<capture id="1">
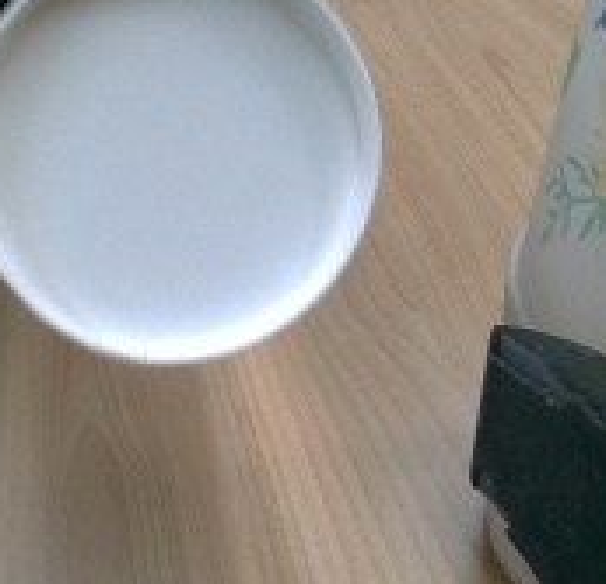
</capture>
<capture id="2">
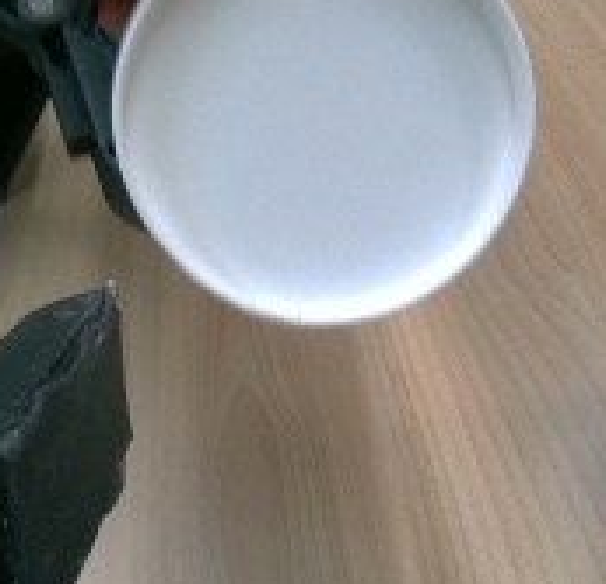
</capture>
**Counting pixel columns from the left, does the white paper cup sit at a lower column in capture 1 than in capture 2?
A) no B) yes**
B

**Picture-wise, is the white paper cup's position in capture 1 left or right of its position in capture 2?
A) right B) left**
B

